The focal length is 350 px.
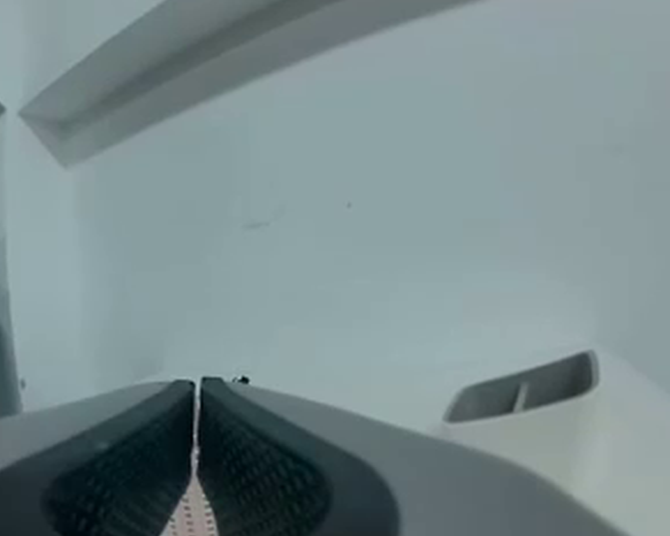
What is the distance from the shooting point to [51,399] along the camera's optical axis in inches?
26.64

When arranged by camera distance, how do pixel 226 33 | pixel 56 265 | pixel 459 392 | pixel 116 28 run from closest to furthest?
pixel 459 392, pixel 116 28, pixel 226 33, pixel 56 265

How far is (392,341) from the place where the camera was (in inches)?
23.97

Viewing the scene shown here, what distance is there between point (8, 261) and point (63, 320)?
224 millimetres

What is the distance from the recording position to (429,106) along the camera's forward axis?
0.563m

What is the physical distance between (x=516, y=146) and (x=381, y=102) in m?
0.230

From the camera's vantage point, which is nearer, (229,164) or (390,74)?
(390,74)

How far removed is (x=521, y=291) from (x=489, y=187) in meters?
0.164

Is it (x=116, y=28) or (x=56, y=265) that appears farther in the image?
(x=56, y=265)

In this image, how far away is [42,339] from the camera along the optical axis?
0.670 metres

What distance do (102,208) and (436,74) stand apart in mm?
809

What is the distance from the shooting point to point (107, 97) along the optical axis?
71.0 cm

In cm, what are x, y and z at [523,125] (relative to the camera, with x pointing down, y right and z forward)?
(-21.0, 31.1, 53.5)

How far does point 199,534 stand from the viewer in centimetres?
25.1

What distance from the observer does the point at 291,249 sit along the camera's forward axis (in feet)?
2.082

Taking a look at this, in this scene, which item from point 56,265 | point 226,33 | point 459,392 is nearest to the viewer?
point 459,392

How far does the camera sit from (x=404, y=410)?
513 millimetres

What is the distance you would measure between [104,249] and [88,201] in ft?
0.499

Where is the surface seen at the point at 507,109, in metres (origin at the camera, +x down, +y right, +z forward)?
(-0.238, 0.290, 0.538)

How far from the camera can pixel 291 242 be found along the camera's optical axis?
63.4 centimetres

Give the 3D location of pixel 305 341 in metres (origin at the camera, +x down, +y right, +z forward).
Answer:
(0.134, -0.050, 0.642)

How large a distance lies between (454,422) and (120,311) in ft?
2.475
